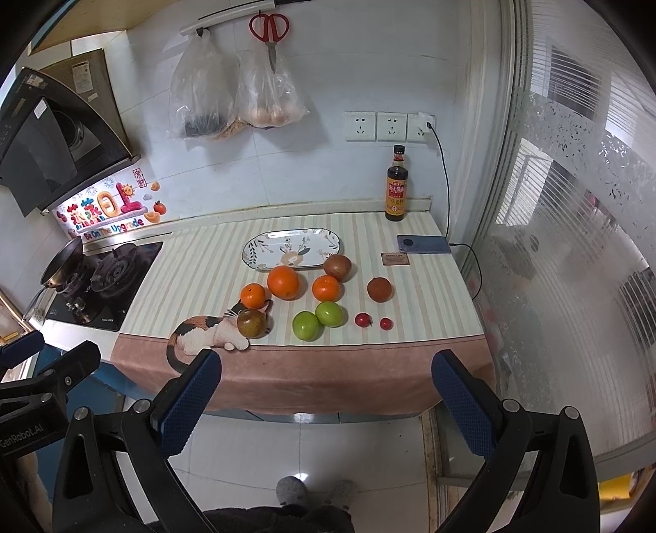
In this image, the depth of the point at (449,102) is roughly 0.538 meters.
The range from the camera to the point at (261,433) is 1.059 meters.
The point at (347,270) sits 0.615 meters from the camera.
